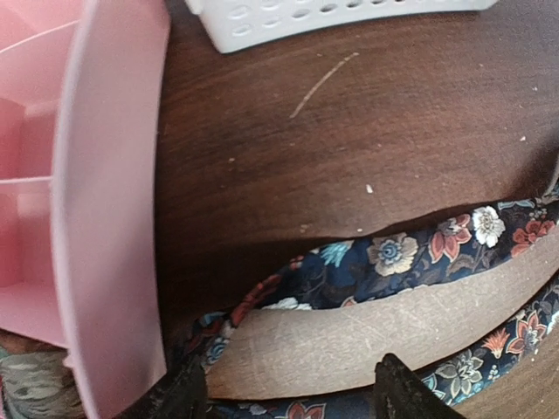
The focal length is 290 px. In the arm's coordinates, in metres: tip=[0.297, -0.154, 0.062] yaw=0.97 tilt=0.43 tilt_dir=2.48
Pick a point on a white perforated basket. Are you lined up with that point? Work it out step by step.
White perforated basket: at (238, 24)
Where the gripper would land: (287, 318)
Gap right in the picture ≈ -0.023 m
Gap up in the picture ≈ 0.142 m
Picture right, in the arm's axes = (cos(yaw), sin(yaw)) = (cos(0.97), sin(0.97)) = (0.565, 0.825)
Picture up, in the arm's axes = (-sin(yaw), cos(yaw)) = (-0.825, 0.565)
Move = gap right × picture right + gap up × picture up = -0.023 × (0.565, 0.825) + 0.142 × (-0.825, 0.565) = (-0.130, 0.061) m
New position = tip + move = (0.297, -0.154) + (-0.130, 0.061) = (0.167, -0.093) m
Length of the move = √((-0.130)² + 0.061²) = 0.144 m
Lined up (within 0.02 m)? 0.144 ≥ 0.02, so no
